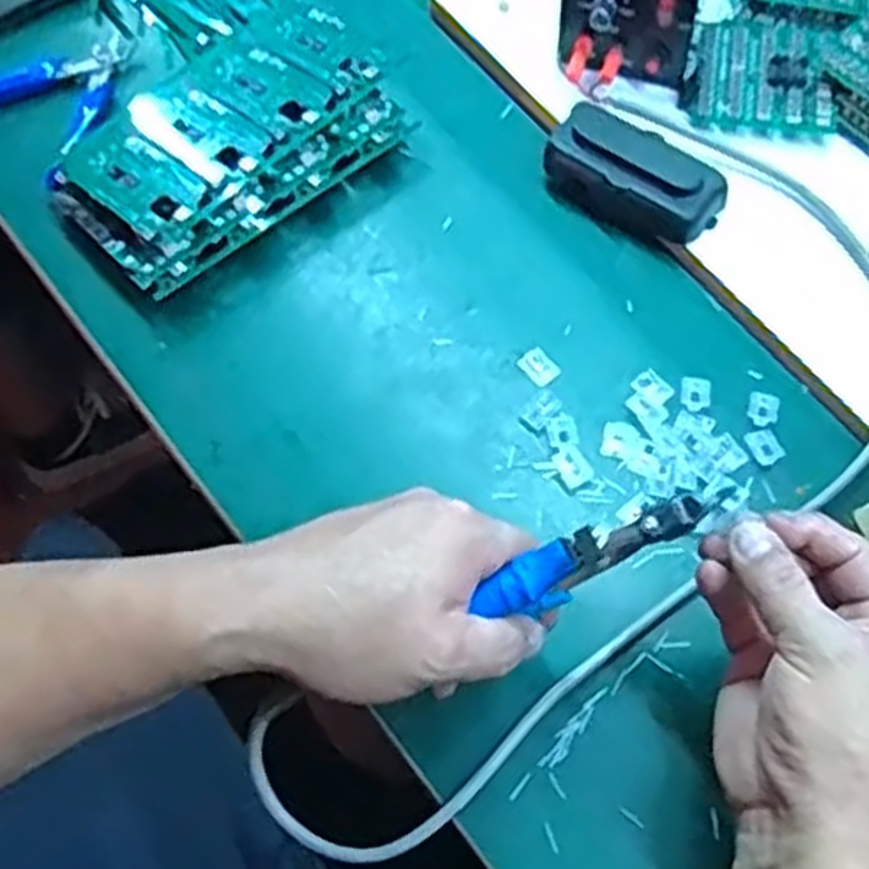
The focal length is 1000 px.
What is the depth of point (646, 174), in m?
0.57
